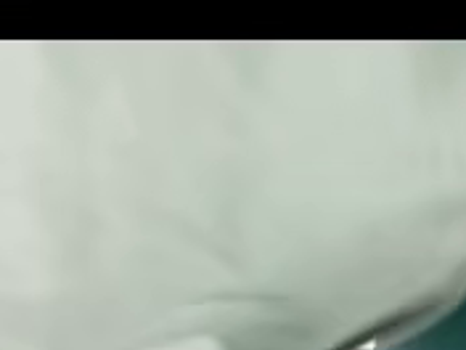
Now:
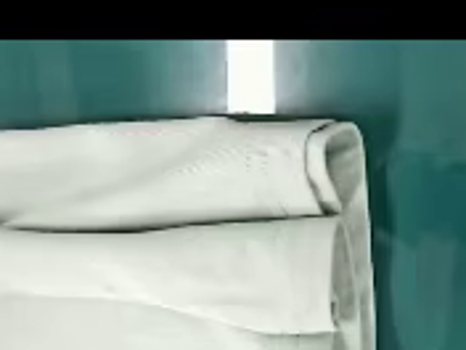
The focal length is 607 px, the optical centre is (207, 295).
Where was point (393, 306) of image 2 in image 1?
out of view
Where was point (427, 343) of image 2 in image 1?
out of view
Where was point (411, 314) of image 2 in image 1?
out of view
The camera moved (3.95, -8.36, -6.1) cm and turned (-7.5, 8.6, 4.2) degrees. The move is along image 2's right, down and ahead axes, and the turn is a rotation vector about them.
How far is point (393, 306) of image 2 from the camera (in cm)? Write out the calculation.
Match in image 1: out of view, so can't triangulate
Depth ~ 26.4 cm
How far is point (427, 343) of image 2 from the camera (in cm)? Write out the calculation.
Match in image 1: out of view, so can't triangulate
Depth ~ 26.4 cm
